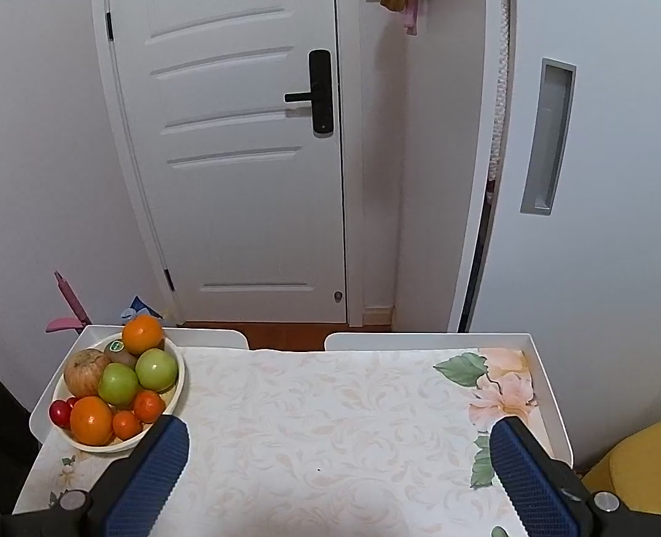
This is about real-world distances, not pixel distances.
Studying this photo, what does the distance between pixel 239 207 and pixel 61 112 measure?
73.4cm

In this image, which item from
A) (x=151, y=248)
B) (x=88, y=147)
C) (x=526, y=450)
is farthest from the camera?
(x=151, y=248)

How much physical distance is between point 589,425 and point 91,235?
1.570 meters

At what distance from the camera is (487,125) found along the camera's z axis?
0.378 meters

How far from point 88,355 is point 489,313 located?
1.862ft

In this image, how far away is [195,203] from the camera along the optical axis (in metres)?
1.335

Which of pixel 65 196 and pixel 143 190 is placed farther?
pixel 143 190

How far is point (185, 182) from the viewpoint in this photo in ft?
4.225

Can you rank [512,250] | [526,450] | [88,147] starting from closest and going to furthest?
[526,450], [512,250], [88,147]

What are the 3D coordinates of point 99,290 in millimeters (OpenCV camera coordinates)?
(-797, 53, 1125)

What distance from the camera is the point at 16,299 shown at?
737 millimetres

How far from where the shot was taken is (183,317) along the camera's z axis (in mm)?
1659

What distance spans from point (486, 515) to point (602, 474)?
23.48 inches

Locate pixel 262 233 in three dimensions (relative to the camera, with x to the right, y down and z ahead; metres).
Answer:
(-0.253, -0.132, 1.395)

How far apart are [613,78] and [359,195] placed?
0.994 meters

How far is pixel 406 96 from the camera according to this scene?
961 mm

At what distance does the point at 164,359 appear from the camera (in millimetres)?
421

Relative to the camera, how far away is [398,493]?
0.320 m

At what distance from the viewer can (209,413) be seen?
1.347ft

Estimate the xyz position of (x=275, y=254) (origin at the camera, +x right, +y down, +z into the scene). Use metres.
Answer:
(-0.211, -0.057, 1.446)

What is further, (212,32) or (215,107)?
(215,107)

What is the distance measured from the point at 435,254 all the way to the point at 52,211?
1041 millimetres

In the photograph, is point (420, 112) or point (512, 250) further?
point (420, 112)
